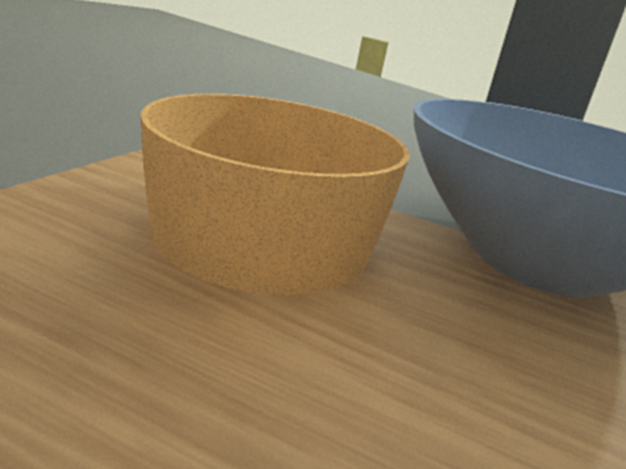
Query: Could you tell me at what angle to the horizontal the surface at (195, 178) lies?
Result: 85 degrees
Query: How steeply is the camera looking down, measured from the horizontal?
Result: 26 degrees
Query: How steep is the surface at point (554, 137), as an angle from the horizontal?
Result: 64 degrees
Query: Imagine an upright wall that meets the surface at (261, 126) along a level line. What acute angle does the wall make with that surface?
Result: 6 degrees
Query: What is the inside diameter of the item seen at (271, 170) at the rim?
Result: 12.4 cm
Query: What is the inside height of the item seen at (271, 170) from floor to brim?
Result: 5.6 cm
